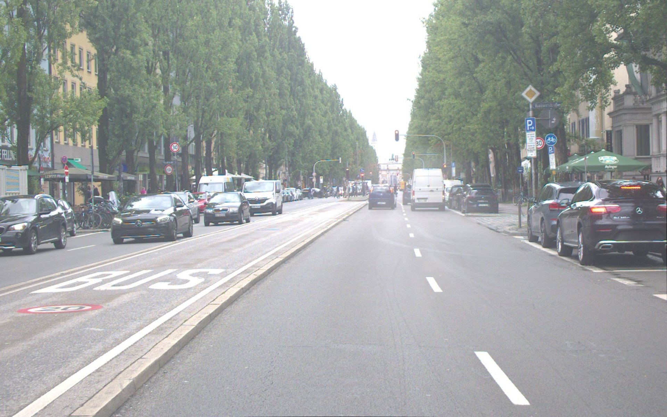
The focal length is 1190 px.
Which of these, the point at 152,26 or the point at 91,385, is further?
the point at 152,26

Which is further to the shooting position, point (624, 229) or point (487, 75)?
point (487, 75)

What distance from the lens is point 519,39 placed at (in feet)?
208

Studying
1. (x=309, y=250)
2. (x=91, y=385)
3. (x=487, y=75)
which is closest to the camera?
(x=91, y=385)

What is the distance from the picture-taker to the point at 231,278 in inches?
713

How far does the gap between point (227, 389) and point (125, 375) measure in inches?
30.8

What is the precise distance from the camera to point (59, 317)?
43.5ft

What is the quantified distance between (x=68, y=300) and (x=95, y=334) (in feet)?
12.3

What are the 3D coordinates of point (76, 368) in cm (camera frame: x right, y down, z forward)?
(-202, 129, 942)

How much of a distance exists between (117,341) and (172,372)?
1.61m

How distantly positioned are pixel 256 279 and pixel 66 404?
10.3 m

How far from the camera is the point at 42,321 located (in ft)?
41.8

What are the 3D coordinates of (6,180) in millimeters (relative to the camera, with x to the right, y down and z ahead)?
(-10034, -736, 36772)

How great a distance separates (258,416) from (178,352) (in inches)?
102

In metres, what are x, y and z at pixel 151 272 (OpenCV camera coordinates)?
(-3.03, 1.14, 20.05)

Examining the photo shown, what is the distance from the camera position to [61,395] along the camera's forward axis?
823 cm

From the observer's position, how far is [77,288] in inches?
671

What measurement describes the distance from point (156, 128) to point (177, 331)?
67401mm

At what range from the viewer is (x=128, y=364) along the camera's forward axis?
958 centimetres

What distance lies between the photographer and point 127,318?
1303cm

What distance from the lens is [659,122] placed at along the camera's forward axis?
230ft

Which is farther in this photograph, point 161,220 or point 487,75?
point 487,75

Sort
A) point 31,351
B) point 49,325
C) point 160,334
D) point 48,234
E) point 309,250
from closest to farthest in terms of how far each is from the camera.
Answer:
point 31,351
point 160,334
point 49,325
point 309,250
point 48,234
